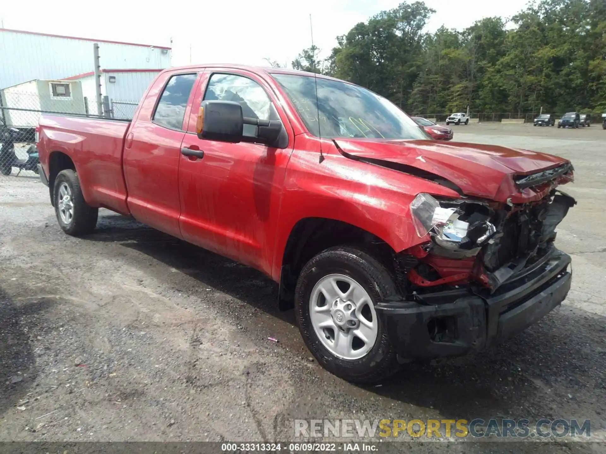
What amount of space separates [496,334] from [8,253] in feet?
16.3

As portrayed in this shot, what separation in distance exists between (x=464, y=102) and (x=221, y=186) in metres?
76.0

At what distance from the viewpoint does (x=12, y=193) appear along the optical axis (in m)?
8.65

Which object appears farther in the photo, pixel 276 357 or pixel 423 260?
pixel 276 357

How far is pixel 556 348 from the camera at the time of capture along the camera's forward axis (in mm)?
3385

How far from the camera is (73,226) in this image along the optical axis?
18.4 ft

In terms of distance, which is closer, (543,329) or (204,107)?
(204,107)

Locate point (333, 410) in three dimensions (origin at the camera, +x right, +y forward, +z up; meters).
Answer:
(0.17, 2.65, -1.03)

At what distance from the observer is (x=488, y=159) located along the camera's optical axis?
2.62 metres

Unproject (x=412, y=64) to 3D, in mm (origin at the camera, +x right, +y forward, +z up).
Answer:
(13990, 60125, 20854)

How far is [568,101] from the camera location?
213ft

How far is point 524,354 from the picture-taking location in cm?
331

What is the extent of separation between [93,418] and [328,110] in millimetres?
2502

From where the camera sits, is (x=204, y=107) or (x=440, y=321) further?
(x=204, y=107)

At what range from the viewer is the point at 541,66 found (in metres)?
67.0

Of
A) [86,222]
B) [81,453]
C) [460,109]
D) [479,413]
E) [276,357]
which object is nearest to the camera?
[81,453]

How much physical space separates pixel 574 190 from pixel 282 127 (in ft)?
29.6

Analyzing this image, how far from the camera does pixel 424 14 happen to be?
6366cm

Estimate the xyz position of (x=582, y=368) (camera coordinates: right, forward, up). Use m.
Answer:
(1.87, 3.15, -0.95)

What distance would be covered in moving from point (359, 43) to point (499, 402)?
80.6 ft

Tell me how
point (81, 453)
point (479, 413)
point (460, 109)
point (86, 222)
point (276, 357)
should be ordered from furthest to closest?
point (460, 109) > point (86, 222) > point (276, 357) > point (479, 413) > point (81, 453)

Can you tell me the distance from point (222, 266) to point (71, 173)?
224cm

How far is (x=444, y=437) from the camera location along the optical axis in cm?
247
